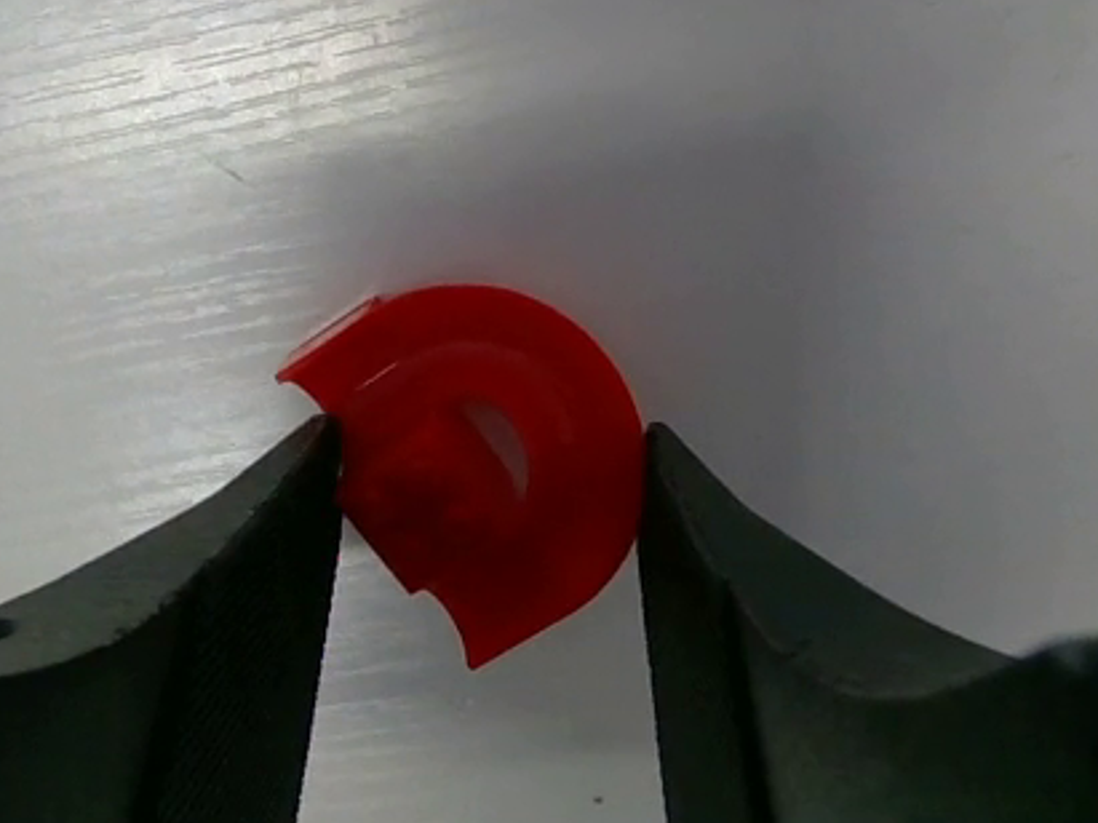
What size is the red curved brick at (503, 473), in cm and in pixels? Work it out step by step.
Real size ≈ 5.0 cm
Edge pixels: (381, 297), (591, 600)
Apparent size = √((591 - 381)² + (600 - 297)²) = 369 px
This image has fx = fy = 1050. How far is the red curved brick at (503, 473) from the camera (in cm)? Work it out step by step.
Distance from the camera = focal length × real size / apparent size = 1050 × 5.0 / 369 = 14.2 cm
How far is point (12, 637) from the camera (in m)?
0.072
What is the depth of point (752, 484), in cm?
15.4
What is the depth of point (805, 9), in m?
0.135
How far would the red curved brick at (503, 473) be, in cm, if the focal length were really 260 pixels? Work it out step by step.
Distance from the camera = focal length × real size / apparent size = 260 × 5.0 / 369 = 3.5 cm
